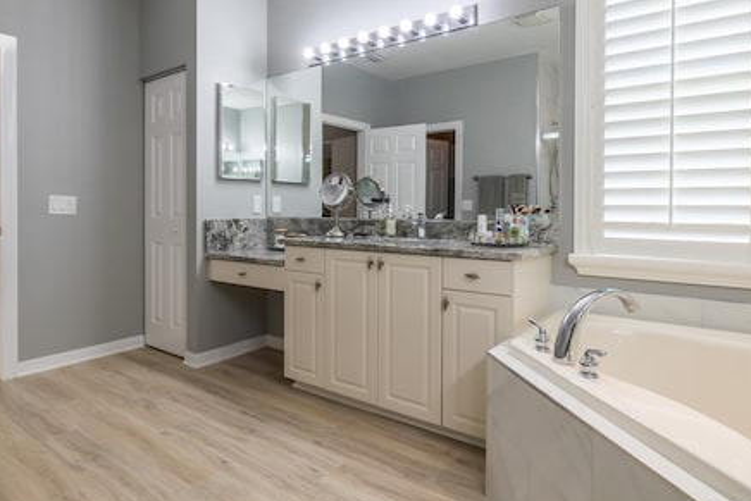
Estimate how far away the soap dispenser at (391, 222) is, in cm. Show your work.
Opposite edges: (391, 203), (390, 236)
Actual size ≈ 20.8 cm
Apparent size = √((391 − 390)² + (236 − 203)²) = 33 px
Focal length ≈ 460 px
Depth = focal length × actual size ÷ apparent size = 460 × 20.8 ÷ 33 = 289.9 cm
